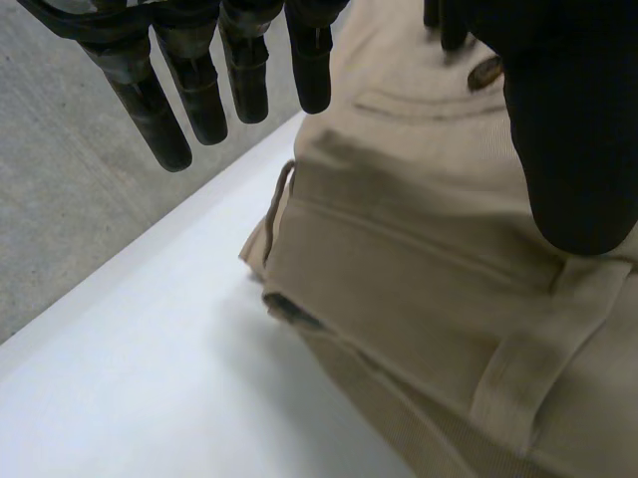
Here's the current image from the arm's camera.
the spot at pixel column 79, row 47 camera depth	0.54 m
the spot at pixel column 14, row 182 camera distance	0.51 m
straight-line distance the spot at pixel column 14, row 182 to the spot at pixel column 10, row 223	0.05 m
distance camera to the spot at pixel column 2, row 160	0.50 m
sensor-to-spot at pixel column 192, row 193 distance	0.65 m
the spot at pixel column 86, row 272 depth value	0.57 m
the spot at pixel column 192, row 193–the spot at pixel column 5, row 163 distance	0.25 m
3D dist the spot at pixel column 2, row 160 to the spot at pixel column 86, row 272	0.18 m
